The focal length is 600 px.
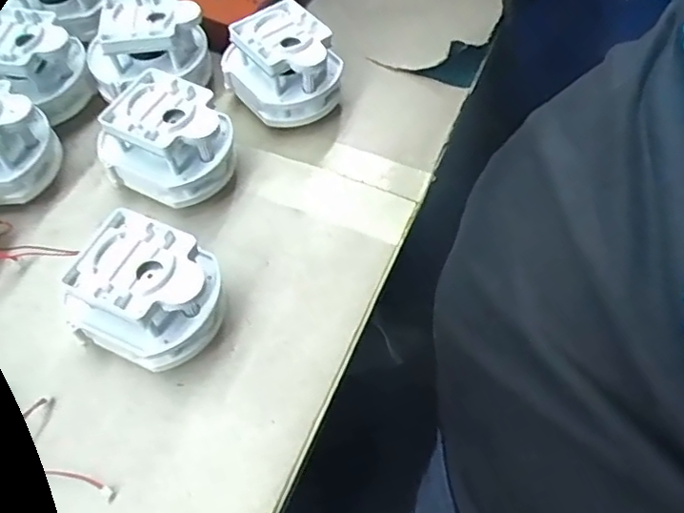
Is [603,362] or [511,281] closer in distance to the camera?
[603,362]

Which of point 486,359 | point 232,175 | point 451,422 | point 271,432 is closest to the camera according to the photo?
point 271,432

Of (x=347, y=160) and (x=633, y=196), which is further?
(x=347, y=160)

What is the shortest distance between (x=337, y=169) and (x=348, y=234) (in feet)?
0.150

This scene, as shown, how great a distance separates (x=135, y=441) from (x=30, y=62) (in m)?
0.207

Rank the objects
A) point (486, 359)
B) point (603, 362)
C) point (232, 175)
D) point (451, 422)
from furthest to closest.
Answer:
point (451, 422) > point (232, 175) > point (486, 359) > point (603, 362)

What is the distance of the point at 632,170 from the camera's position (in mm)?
251

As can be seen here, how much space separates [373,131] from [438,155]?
0.144 ft

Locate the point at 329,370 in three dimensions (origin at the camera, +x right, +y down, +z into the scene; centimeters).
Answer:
(-0.6, 5.3, 27.9)

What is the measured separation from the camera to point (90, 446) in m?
0.258

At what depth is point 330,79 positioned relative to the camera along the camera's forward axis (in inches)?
13.90

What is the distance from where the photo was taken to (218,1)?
377 millimetres

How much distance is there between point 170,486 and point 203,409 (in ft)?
0.114

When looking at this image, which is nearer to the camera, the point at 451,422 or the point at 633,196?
the point at 633,196

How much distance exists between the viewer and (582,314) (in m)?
0.246

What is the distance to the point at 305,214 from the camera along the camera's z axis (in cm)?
32.9

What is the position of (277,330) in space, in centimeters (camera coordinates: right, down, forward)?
(-3.1, 3.6, 29.0)

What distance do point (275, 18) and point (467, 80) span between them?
0.419 ft

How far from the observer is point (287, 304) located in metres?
0.297

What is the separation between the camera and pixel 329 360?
0.282 metres

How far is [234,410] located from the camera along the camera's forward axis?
27.0cm

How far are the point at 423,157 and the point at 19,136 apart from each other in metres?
0.217

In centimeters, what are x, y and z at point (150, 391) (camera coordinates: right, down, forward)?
(-8.7, 6.1, 27.3)
